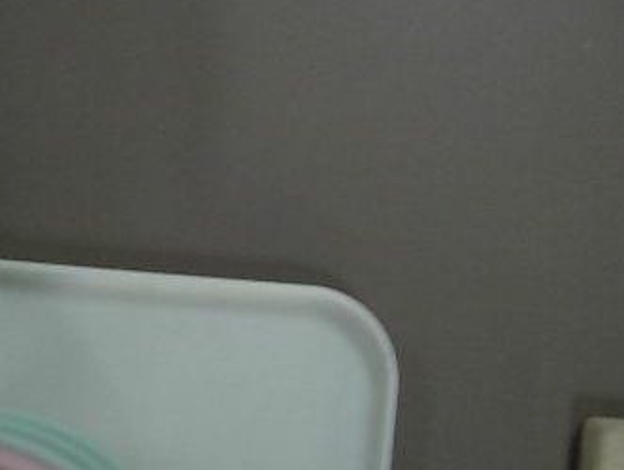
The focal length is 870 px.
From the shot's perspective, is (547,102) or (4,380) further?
(547,102)

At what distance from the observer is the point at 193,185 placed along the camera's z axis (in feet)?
1.054

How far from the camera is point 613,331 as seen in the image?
345 mm

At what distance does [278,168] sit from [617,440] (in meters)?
0.162

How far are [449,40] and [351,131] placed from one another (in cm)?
5.2

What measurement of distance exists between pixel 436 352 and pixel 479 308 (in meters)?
0.023

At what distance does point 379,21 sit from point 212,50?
0.213 feet

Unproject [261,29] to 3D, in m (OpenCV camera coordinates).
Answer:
(-0.019, -0.077, 0.327)

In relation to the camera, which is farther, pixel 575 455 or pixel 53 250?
pixel 575 455

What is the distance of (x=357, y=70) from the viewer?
332 millimetres

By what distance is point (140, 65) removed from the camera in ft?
1.051

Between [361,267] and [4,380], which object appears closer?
[4,380]

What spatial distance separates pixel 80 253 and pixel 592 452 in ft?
0.672

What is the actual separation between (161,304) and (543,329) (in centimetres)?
14.5

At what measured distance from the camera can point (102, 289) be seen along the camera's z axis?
31.2 cm

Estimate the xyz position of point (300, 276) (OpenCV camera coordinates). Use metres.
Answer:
(-0.004, 0.015, 0.326)

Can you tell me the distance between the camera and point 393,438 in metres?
0.326

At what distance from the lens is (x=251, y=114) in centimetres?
32.5

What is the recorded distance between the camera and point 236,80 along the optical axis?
1.067 ft

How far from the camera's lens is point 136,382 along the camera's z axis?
12.40 inches

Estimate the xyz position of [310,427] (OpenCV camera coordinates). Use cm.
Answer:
(-0.1, 7.1, 32.5)
